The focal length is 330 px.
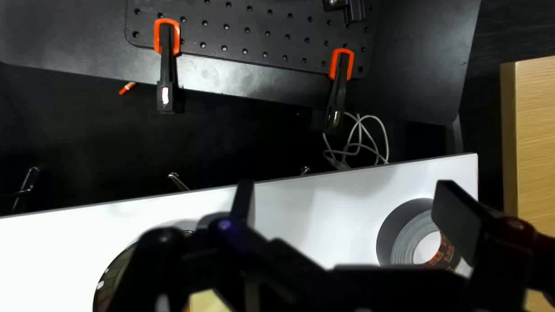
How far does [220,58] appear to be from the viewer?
427 millimetres

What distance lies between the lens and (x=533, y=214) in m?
0.554

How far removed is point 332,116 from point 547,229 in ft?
1.449

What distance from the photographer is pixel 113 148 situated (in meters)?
1.194

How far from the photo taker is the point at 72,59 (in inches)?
16.03

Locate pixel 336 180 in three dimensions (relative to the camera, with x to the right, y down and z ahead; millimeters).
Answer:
(86, 36, 488)

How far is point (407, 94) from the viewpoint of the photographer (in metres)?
0.487

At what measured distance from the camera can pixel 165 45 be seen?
1.321 feet

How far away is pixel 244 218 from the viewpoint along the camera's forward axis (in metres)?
0.124

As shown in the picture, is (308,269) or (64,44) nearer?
(308,269)

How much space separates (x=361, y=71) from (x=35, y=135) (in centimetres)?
116.6

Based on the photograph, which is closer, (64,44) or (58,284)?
(64,44)

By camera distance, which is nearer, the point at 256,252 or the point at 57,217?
the point at 256,252

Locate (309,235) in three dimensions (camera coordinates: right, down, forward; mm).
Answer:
(48, 118, 496)

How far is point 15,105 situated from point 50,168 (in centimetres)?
23.4

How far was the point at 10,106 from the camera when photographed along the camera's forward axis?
112.0 cm

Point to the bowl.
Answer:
(111,281)

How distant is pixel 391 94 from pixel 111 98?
3.355 ft
